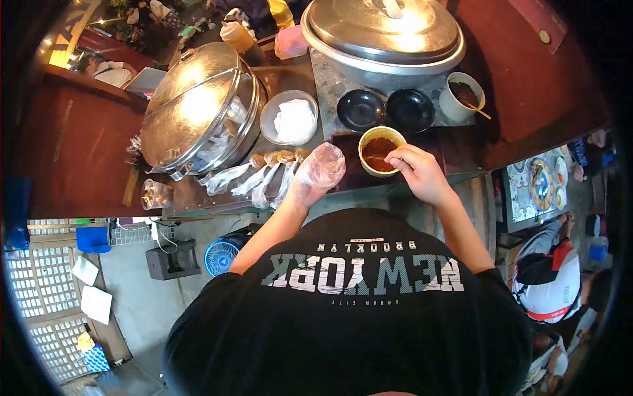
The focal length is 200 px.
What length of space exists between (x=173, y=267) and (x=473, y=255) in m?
2.05

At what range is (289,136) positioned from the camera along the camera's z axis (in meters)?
0.50

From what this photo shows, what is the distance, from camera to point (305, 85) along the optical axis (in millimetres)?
517

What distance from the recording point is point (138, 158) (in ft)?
1.75

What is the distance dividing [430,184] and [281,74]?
546 mm

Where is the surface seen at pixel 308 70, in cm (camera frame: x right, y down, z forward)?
(-1.9, -41.1, 50.9)

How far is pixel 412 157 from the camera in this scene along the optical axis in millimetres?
292

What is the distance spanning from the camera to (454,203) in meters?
0.28

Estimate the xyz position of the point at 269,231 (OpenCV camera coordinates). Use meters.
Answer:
(-0.092, 0.047, 0.406)

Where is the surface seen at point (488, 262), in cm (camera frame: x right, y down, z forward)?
(32.4, 10.2, 26.3)

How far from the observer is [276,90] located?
1.790 feet

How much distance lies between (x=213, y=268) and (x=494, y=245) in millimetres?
1294

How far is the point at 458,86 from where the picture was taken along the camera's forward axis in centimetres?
34.9

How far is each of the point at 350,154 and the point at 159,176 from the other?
67.2 centimetres

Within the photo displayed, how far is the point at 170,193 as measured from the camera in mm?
619

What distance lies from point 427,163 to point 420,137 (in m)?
0.22

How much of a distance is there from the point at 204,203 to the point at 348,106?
1.698ft

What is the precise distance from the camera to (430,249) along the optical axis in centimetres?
20.6
